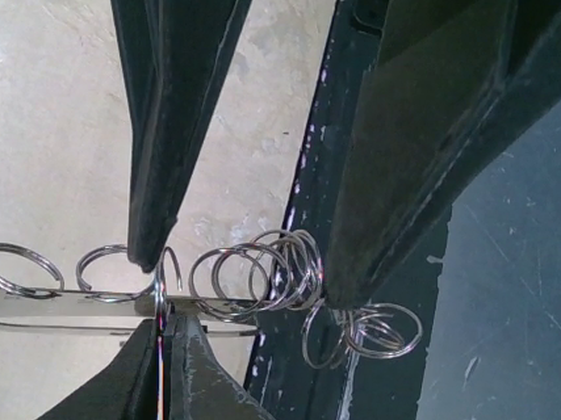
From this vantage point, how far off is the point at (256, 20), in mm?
Estimated at 424 millimeters.
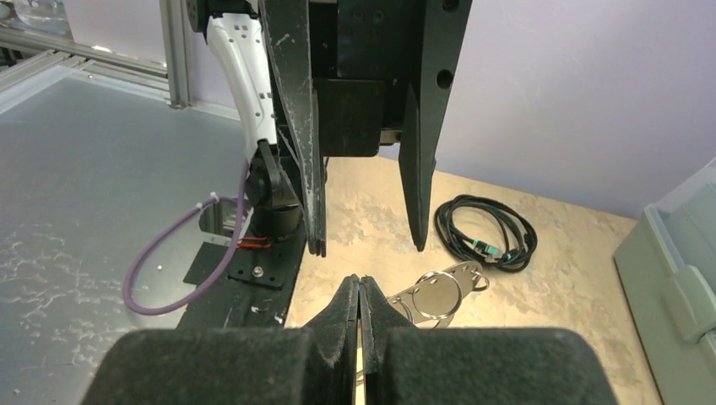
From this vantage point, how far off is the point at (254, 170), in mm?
Estimated at 438 millimeters.
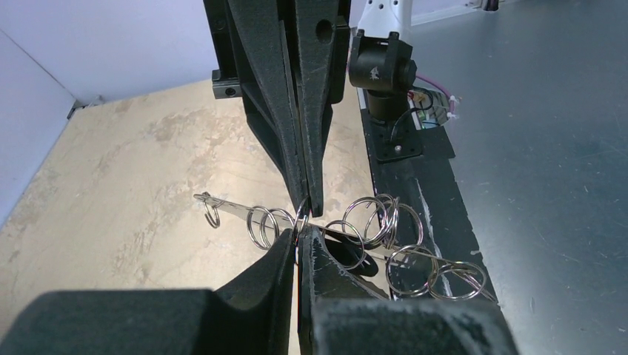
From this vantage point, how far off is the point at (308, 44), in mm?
Estimated at 133 millimeters.
